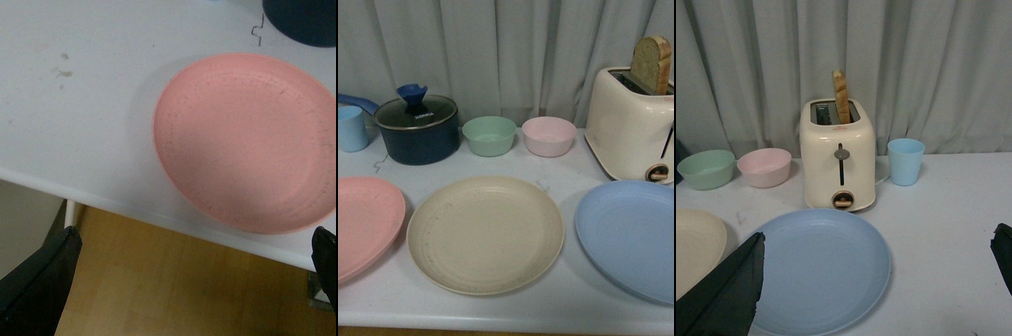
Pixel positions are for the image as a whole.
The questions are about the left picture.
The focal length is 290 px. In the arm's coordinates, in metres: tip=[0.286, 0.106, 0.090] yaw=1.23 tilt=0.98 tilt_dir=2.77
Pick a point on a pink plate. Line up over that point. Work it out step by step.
Pink plate: at (255, 140)
Going straight down, the gripper lands at: (145, 298)
Error right in the image ~ 0.110 m
Error up in the image ~ 0.154 m
Image right, in the arm's axes = (cos(yaw), sin(yaw)) = (cos(1.23), sin(1.23)) = (0.334, 0.942)
Image up, in the arm's axes = (-sin(yaw), cos(yaw)) = (-0.942, 0.334)
Move = error right * image right + error up * image up = 0.110 * (0.334, 0.942) + 0.154 * (-0.942, 0.334) = (-0.108, 0.155) m
Target = tip + move = (0.286, 0.106) + (-0.108, 0.155) = (0.178, 0.261) m
Length of the move = sqrt((-0.108)**2 + 0.155**2) = 0.189 m
Already lined up (within 0.02 m)? 0.189 >= 0.02, so no
